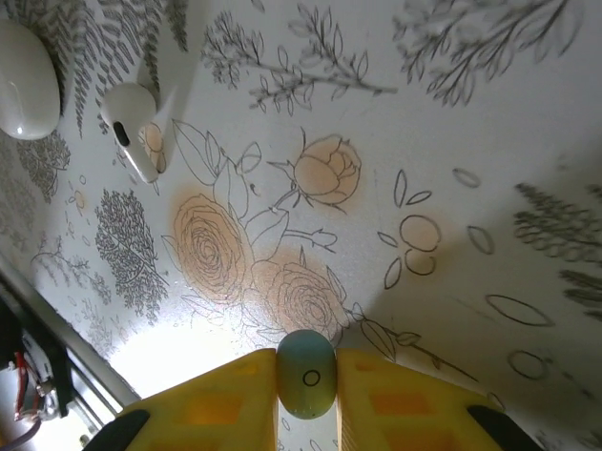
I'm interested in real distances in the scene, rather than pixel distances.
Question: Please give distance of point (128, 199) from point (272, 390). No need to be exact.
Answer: 0.11 m

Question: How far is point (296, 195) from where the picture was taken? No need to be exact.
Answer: 0.10 m

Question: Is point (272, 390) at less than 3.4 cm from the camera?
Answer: no

